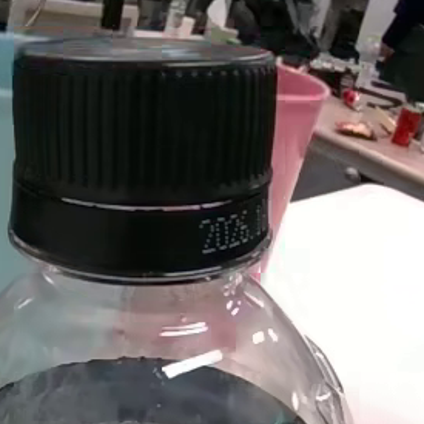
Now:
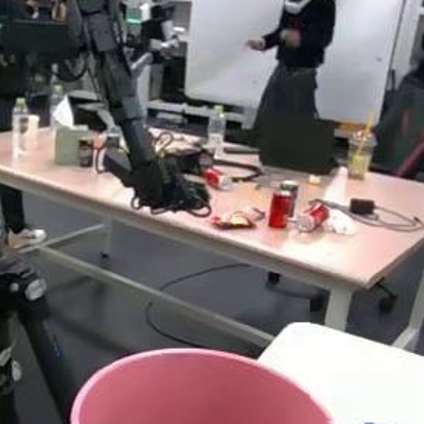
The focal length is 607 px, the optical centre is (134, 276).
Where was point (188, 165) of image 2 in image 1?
[329, 84]
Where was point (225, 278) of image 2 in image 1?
hidden
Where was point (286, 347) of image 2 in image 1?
[356, 193]
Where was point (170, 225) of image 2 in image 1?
hidden
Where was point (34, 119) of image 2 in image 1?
[190, 21]
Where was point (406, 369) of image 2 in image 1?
out of view
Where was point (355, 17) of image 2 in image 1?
out of view
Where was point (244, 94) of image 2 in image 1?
hidden
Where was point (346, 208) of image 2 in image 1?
out of view
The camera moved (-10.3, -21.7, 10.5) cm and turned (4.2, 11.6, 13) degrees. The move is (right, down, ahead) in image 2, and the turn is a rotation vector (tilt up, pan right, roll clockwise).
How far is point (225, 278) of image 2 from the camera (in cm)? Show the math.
In image 1: hidden, so can't triangulate
Depth ≈ 322.5 cm
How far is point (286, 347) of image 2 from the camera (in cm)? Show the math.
In image 1: (356, 193)
Lens distortion: small
Corrected for the turn = (356, 193) rotated by (-4.2, -11.6, -13) degrees = (206, 209)
Parallax in y = 209 - 347 = -138 px
Pixels from centre = 209 - 276 = -67 px
Depth = (focal length · move down - pixels from centre · move ahead) / parallax = (607 · (-21.7) - (-67) · 10.5) / (-138) = (-13171.9 - (-703.5)) / (-138) = -12468.4 / (-138) = 90.4 cm
